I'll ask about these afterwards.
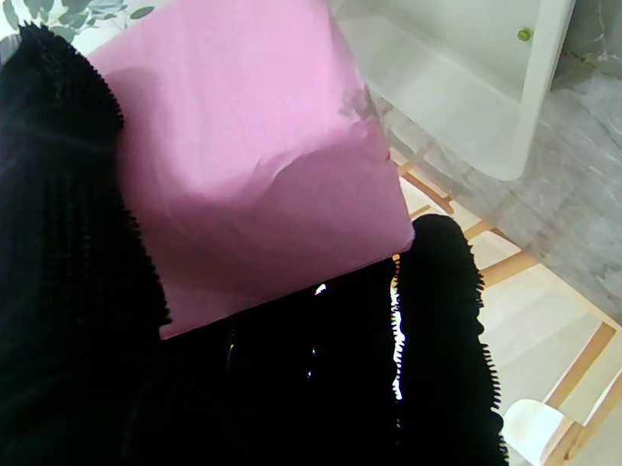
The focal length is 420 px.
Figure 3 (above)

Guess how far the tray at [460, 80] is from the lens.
11.1 inches
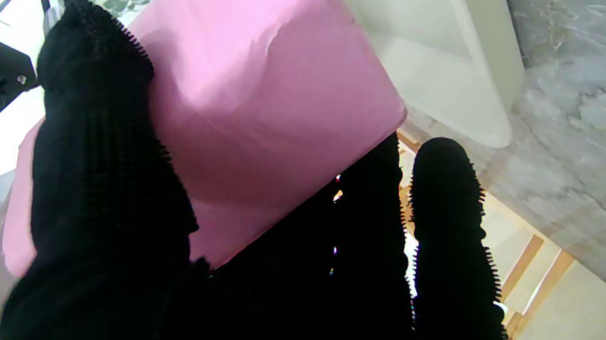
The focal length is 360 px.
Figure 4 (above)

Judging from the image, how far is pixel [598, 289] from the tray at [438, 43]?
12.3 inches
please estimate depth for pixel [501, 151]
13.5 inches
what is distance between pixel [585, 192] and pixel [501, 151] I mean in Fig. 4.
3.1 inches
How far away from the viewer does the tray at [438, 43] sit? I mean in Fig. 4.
10.8 inches
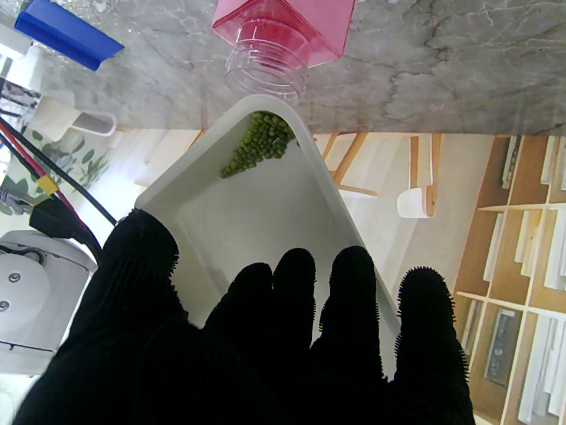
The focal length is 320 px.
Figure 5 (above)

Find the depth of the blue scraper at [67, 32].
17.5 inches
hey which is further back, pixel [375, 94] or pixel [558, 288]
Pixel [375, 94]
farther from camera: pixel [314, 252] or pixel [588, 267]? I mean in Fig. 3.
Pixel [588, 267]
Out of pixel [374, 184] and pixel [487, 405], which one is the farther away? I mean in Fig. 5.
Pixel [374, 184]
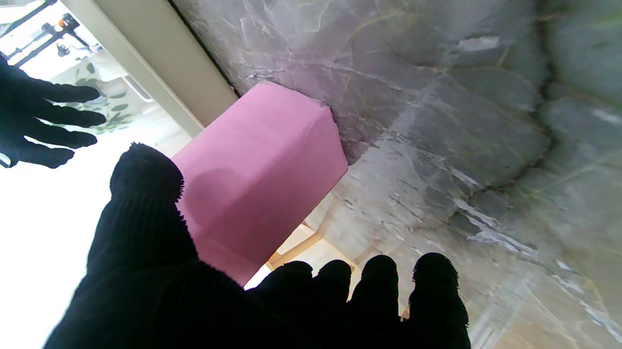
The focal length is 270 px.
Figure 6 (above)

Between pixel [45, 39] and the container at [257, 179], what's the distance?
52.0 inches
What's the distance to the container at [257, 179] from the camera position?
4.5 inches
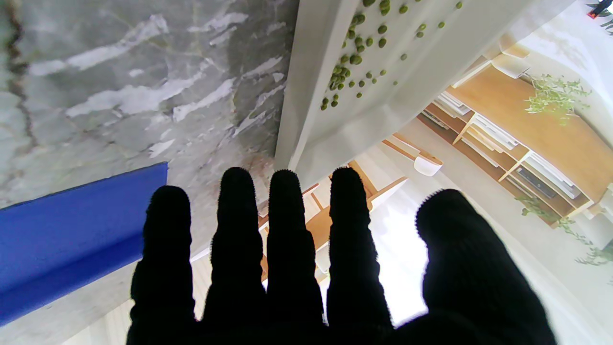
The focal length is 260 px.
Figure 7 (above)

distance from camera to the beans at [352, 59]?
7.4 inches
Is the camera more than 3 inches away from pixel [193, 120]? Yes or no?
Yes
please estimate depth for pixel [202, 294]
18.7 inches
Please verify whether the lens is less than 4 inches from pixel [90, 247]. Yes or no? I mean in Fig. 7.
No
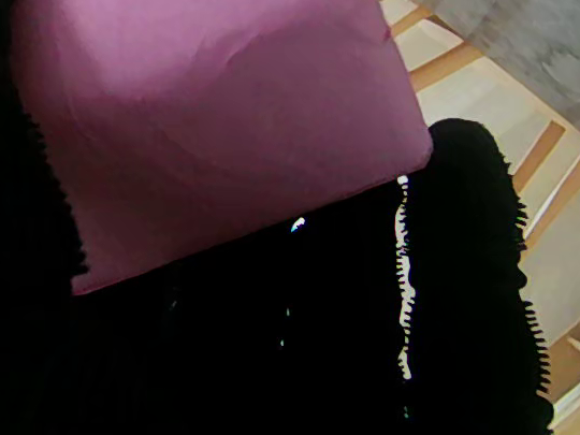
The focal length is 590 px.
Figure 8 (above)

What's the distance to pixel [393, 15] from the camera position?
20.0 inches
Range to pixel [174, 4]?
2.8 inches
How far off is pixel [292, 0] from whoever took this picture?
2.7 inches
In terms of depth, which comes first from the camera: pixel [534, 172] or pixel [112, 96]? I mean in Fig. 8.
Pixel [112, 96]
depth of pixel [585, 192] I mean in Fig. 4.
11.0 inches
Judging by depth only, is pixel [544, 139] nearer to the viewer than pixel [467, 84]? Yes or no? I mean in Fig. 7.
Yes
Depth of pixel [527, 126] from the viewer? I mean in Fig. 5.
15.8 inches
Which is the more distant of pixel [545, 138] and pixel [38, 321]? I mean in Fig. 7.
Pixel [545, 138]
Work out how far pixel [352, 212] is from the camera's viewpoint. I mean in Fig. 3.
3.2 inches
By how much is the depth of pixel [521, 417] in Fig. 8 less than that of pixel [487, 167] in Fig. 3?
6.3 inches
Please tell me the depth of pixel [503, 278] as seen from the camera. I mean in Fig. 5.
14.2 inches
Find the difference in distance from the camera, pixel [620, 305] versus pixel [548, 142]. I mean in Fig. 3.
3.2 inches
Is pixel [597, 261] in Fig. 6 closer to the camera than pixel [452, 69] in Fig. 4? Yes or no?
Yes
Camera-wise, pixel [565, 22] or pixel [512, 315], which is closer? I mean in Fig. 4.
Pixel [565, 22]
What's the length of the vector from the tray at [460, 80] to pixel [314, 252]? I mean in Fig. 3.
9.3 inches
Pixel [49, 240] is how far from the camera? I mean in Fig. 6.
24.1 inches
